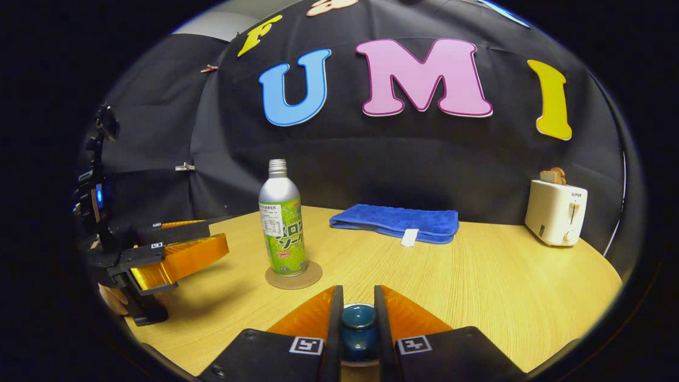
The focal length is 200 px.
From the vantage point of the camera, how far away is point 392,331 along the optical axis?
6.8cm

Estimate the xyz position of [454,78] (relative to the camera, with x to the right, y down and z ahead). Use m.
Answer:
(0.302, -0.363, 0.371)

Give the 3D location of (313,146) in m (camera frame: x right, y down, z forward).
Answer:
(-0.095, -0.180, 0.671)

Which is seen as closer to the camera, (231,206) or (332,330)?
(332,330)

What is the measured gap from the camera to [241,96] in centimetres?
73.3

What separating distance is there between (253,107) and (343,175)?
0.548 metres

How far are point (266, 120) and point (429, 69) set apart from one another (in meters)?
0.645

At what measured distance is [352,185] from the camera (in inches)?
25.99

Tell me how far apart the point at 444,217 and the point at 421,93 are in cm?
41.4

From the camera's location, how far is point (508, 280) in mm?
184

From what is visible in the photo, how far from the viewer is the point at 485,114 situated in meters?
0.370

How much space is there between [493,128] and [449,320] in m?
0.528

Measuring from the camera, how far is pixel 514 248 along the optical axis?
0.282 meters

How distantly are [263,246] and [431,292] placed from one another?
0.367 meters

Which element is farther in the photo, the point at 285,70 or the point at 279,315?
the point at 285,70

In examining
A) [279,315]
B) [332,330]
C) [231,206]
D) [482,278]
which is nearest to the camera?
[332,330]

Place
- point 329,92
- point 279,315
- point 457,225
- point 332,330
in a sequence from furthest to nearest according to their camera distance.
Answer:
point 329,92 > point 457,225 > point 279,315 > point 332,330

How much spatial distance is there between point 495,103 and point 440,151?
9.72 inches

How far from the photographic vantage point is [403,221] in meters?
0.502

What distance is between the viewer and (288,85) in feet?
1.991

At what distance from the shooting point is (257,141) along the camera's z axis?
786 millimetres

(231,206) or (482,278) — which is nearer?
(482,278)

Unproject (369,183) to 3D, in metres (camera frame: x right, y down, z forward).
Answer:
(0.100, -0.029, 0.628)
